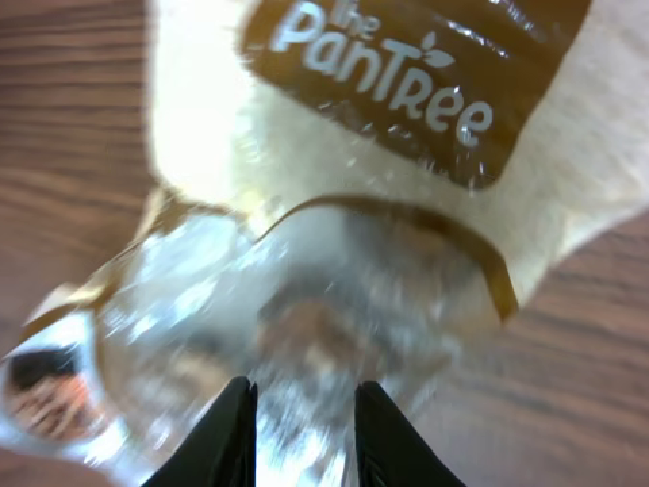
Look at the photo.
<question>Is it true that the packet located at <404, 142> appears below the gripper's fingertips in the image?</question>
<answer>No.</answer>
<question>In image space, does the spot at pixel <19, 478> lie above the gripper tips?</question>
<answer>No.</answer>
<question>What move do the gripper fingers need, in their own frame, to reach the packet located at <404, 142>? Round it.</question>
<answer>Right 3 cm; up 4 cm; forward 6 cm.</answer>
